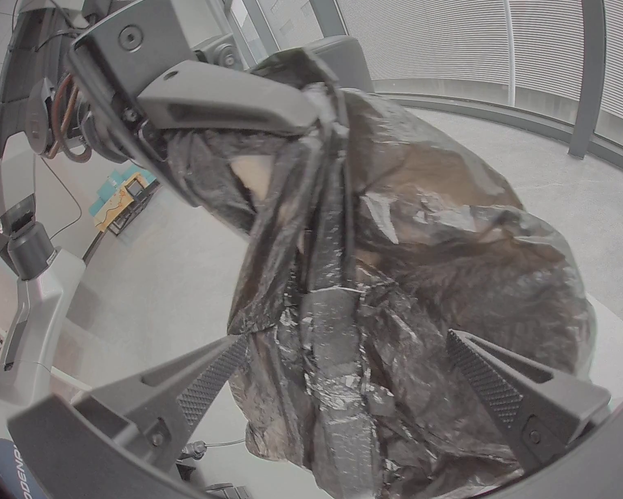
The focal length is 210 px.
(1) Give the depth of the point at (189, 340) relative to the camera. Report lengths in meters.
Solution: The point at (189, 340) sits about 0.620 m away.
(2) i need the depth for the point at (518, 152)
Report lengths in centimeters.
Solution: Roughly 42.2 cm from the viewpoint.
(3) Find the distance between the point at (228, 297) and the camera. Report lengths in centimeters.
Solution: Its depth is about 65.6 cm.
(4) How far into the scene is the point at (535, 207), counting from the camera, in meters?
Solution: About 0.319 m.
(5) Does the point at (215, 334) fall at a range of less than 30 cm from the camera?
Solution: No.
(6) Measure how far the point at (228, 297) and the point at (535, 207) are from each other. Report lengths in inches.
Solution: Looks like 34.8 in.
